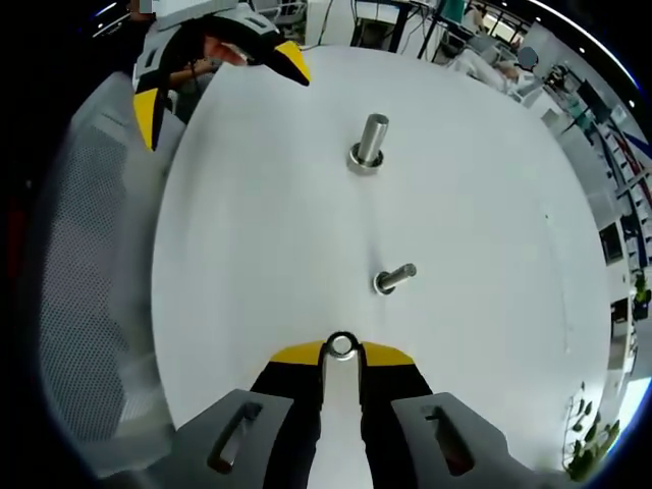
### checking depth order, the washer at (341, 347) or the spot at pixel (326, 79) nearer the camera?
Between the washer at (341, 347) and the spot at pixel (326, 79), the one more in the foreground is the washer at (341, 347).

### checking depth order, the spot at pixel (491, 188) or the small bolt at (392, 279) nearer the camera?
Between the spot at pixel (491, 188) and the small bolt at (392, 279), the one more in the foreground is the small bolt at (392, 279).

### checking depth order, the spot at pixel (346, 108) or the large bolt at (368, 141) nearer the camera?
Between the spot at pixel (346, 108) and the large bolt at (368, 141), the one more in the foreground is the large bolt at (368, 141).

### checking depth order, the spot at pixel (328, 285) or the spot at pixel (219, 152) nearer the camera?
Between the spot at pixel (328, 285) and the spot at pixel (219, 152), the one more in the foreground is the spot at pixel (328, 285).

### Estimate how far from the lens the spot at pixel (266, 231) is. In cm, please.
From where the picture was taken, the spot at pixel (266, 231) is about 18.5 cm away.

